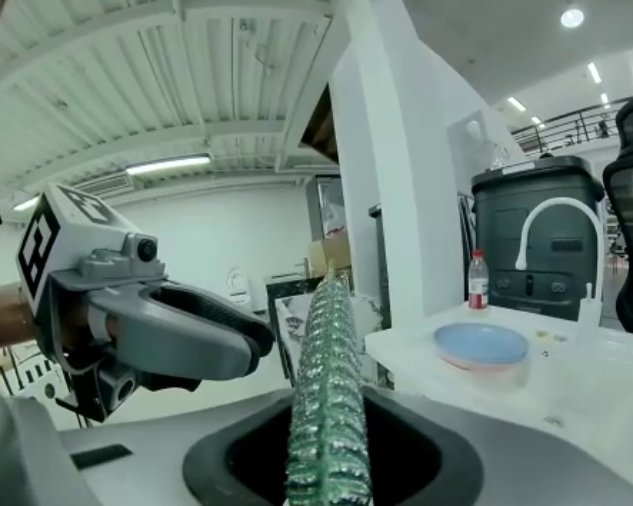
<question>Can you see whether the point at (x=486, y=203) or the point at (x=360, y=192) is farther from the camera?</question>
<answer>the point at (x=360, y=192)</answer>
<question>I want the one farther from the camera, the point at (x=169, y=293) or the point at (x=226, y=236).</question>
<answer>the point at (x=226, y=236)</answer>
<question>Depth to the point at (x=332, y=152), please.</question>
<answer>about 3.22 m</answer>
